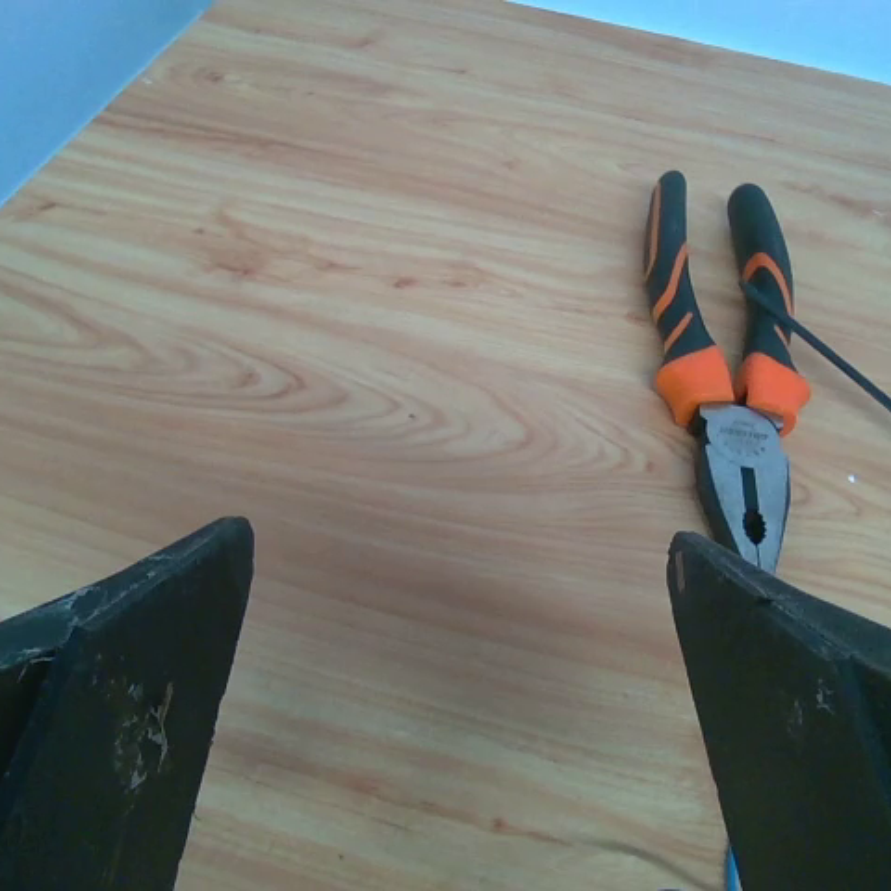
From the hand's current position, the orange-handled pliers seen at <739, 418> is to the right.
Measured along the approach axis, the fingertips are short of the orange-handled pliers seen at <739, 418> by 9.1 centimeters.
